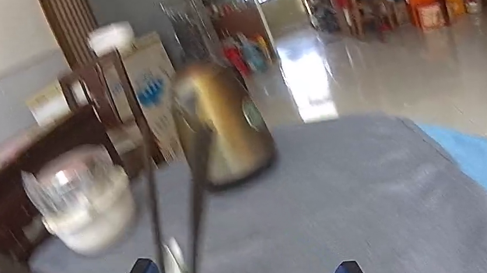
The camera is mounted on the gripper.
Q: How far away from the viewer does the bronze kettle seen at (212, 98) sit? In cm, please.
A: Approx. 54.3cm
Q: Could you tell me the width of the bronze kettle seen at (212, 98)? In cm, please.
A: Approx. 13.4cm
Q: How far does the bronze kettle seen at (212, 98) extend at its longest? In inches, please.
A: Approx. 8.2in
